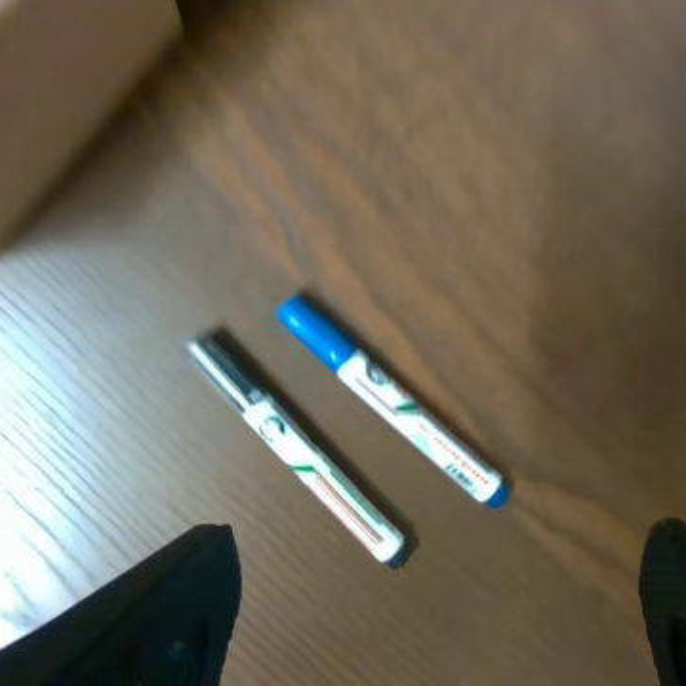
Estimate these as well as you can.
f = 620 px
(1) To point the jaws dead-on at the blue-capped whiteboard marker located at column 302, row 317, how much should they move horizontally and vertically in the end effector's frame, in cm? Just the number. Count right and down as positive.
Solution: (-6.0, 3.3)
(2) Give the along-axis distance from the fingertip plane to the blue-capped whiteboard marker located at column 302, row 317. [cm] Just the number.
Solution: 18.1
